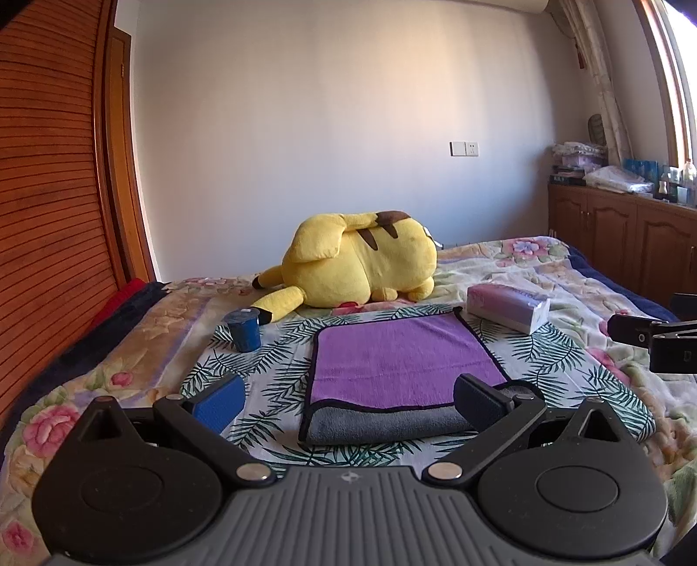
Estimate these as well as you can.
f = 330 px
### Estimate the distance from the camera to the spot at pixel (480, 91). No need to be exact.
146 cm

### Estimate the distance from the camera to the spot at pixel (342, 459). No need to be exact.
32 cm

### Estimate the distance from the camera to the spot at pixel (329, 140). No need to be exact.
155 cm

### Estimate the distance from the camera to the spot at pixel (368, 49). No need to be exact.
136 cm

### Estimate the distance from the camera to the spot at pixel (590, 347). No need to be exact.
48 cm

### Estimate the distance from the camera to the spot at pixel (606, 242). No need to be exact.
123 cm

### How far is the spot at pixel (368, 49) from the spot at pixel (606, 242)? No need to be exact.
160 cm

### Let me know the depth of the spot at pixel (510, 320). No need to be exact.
54 cm

